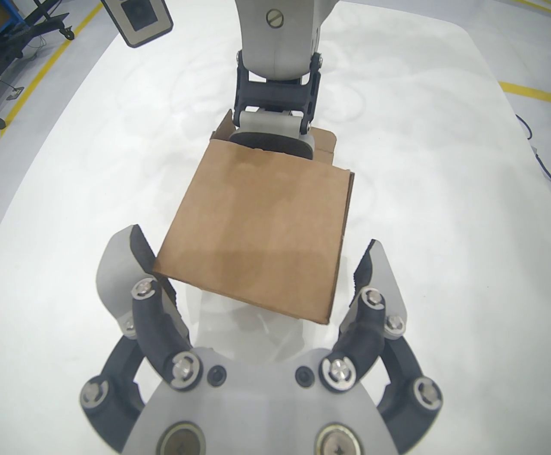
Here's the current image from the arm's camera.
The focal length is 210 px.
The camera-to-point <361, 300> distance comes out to 8 centimeters.
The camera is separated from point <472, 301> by 16 centimeters.
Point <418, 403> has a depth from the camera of 6 centimeters.
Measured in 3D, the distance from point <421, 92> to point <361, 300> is 31 centimeters.
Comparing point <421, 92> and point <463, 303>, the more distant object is point <421, 92>.
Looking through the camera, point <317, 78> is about 11 centimeters away.
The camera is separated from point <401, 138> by 22 centimeters.
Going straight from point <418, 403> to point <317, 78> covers 15 centimeters.
